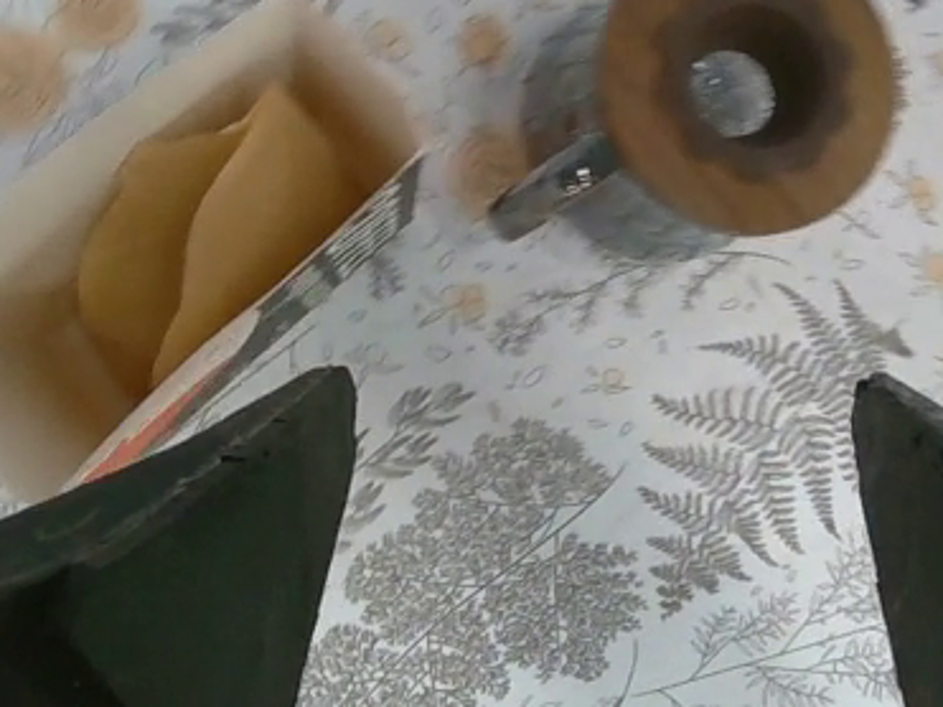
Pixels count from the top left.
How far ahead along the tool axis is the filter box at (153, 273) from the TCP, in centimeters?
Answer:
11 cm
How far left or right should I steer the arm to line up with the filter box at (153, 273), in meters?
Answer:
Left by 0.14 m
